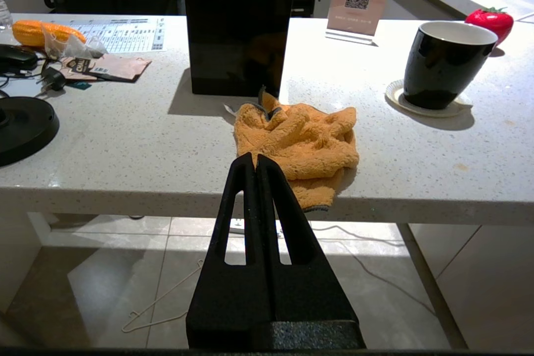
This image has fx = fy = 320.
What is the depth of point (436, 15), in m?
1.058
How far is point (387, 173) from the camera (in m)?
0.346
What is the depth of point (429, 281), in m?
1.145
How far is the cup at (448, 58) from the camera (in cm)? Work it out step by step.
Actual size ≈ 11.8 cm
Endpoints: (429, 108), (462, 23)
Apparent size = √((462 − 429)² + (108 − 23)²) = 91 px
Depth = focal length × actual size ÷ apparent size = 320 × 11.8 ÷ 91 = 41.5 cm
